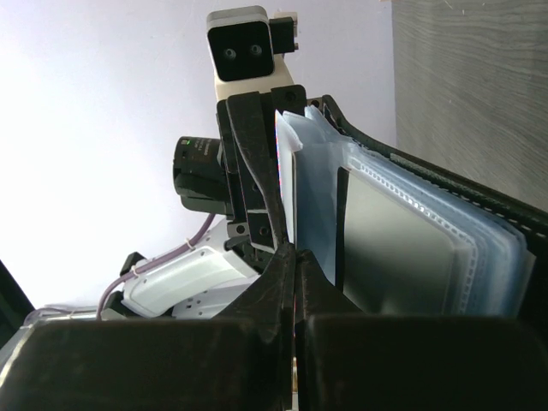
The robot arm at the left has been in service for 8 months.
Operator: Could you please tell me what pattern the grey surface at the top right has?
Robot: Wood grain
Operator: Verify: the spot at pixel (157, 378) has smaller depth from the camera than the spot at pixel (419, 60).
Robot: Yes
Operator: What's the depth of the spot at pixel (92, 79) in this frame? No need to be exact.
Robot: 67 cm
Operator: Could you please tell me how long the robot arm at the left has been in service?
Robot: 8 months
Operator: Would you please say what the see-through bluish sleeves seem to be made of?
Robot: They seem to be made of clear, flexible plastic.
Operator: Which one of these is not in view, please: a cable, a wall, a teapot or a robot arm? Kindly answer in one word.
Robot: Teapot
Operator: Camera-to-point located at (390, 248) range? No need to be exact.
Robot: 10 cm
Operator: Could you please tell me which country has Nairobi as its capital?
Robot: Kenya
